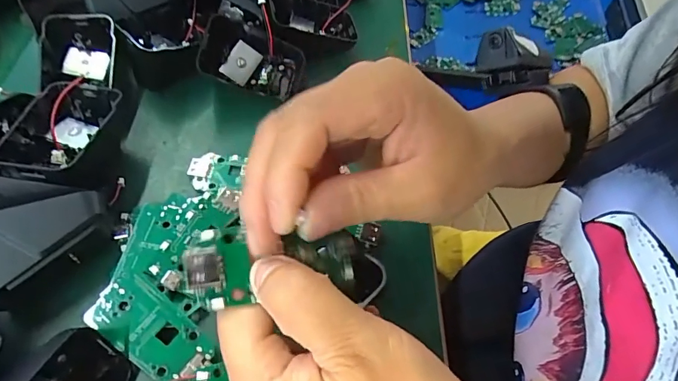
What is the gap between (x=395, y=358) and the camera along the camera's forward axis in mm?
133

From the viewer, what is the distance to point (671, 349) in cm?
16.7

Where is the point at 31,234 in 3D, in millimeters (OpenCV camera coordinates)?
(-146, 21, 208)

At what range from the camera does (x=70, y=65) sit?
0.302 meters

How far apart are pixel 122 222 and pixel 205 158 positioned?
6.2cm

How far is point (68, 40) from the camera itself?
0.967 feet

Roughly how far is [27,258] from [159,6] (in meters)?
0.201

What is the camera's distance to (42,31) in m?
0.288

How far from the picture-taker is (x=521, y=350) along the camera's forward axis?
0.250 m

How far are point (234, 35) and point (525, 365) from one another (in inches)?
10.79

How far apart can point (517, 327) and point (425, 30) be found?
26.10 inches

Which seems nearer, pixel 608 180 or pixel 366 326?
pixel 366 326

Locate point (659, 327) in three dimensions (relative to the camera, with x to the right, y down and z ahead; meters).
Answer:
(0.130, 0.056, 0.176)

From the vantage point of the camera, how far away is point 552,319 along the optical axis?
243mm

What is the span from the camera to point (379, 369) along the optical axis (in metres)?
0.130

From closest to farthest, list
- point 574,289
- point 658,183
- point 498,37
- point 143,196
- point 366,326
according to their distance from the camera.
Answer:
point 366,326 → point 658,183 → point 574,289 → point 143,196 → point 498,37

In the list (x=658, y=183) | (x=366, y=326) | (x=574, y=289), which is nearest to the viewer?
(x=366, y=326)

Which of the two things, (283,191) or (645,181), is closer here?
(283,191)

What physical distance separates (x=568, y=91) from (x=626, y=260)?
138mm

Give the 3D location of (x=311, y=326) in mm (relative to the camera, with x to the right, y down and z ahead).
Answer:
(-8, 42, 134)

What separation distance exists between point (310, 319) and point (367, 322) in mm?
19

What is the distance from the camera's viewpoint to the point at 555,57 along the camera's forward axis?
75.8cm

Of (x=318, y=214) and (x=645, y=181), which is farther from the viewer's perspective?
(x=645, y=181)
